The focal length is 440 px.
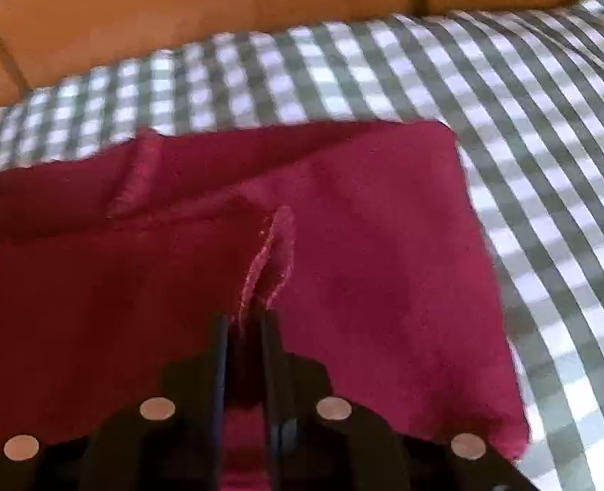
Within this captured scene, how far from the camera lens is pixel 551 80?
0.272 metres

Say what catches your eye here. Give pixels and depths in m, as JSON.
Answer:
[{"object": "maroon garment", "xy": [111, 311], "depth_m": 0.169}]

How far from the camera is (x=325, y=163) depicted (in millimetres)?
204

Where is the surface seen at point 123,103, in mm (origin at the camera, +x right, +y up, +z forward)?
(-138, 112, 307)

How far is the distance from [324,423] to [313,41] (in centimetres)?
29.2

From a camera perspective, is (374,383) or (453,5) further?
(453,5)

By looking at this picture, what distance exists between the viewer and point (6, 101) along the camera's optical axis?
341mm

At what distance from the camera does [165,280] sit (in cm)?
17.2

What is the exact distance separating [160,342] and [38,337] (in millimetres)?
67

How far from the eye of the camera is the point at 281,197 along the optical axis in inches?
7.85

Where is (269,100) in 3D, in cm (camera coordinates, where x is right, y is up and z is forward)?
(-2.0, 9.6, 27.7)

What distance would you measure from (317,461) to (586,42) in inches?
15.73

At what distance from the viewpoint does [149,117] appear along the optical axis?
0.970 feet

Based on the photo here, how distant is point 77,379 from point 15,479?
10.8cm

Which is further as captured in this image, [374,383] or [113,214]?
[113,214]

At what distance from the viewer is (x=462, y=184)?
190 millimetres

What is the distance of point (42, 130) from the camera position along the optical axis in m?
0.297

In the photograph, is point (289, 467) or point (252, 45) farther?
point (252, 45)
